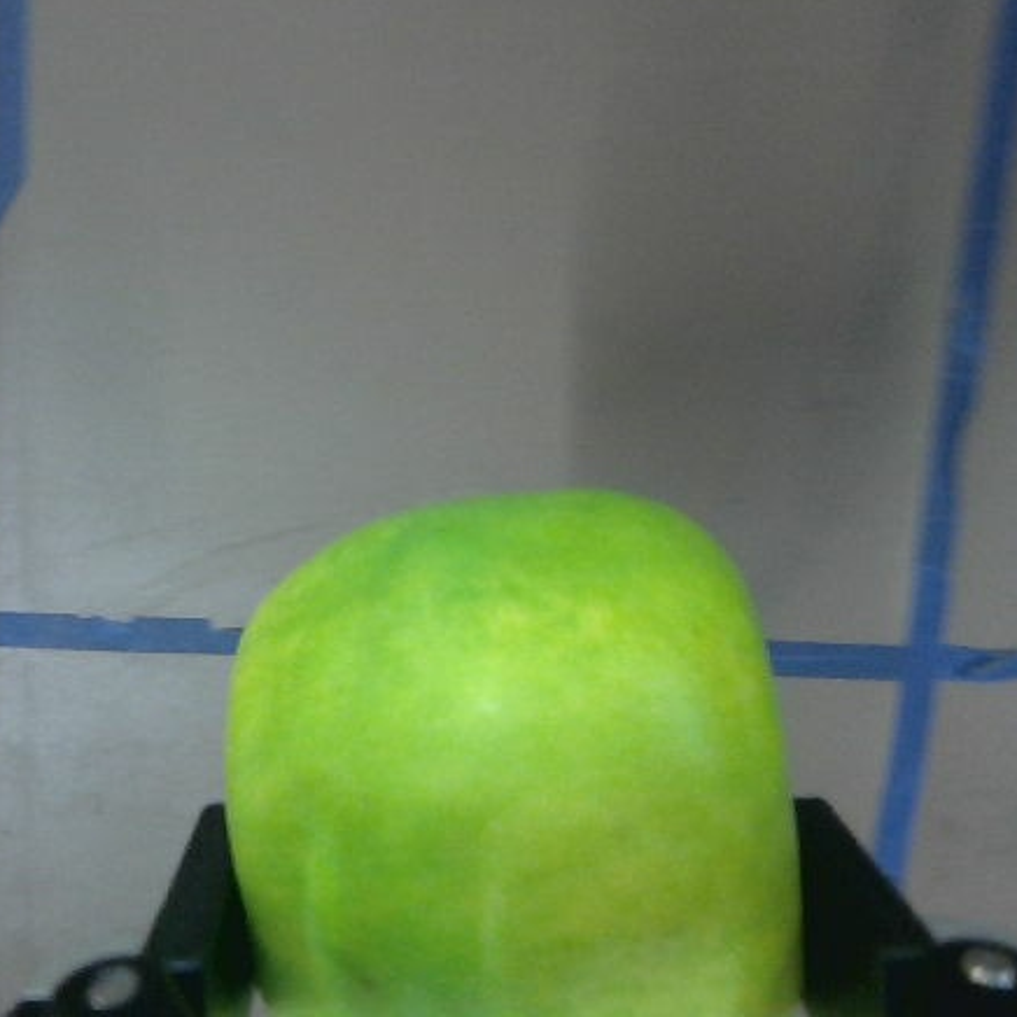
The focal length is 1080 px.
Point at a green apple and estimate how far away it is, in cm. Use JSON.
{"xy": [507, 784], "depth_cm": 13.7}
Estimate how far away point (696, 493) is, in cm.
28.0
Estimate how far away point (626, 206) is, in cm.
26.7
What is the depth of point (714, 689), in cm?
14.1
